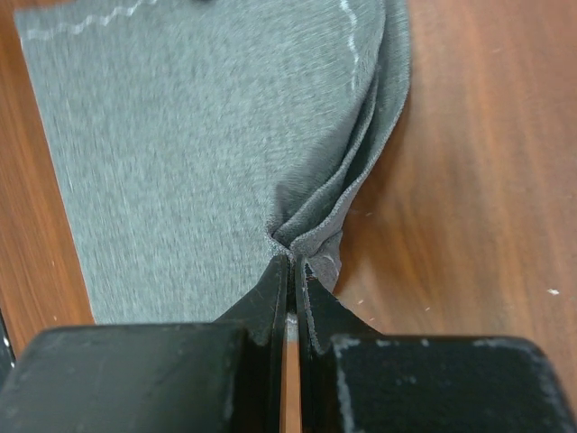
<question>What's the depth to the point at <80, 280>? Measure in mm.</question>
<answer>approx. 289 mm</answer>
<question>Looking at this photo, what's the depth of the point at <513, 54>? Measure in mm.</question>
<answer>approx. 170 mm</answer>
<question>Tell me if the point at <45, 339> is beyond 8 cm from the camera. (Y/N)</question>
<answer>N</answer>
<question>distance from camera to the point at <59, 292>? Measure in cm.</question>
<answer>approx. 30.0 cm</answer>
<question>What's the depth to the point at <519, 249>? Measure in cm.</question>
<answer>approx. 17.8 cm</answer>
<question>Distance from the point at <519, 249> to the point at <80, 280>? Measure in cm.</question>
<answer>approx. 31.3 cm</answer>
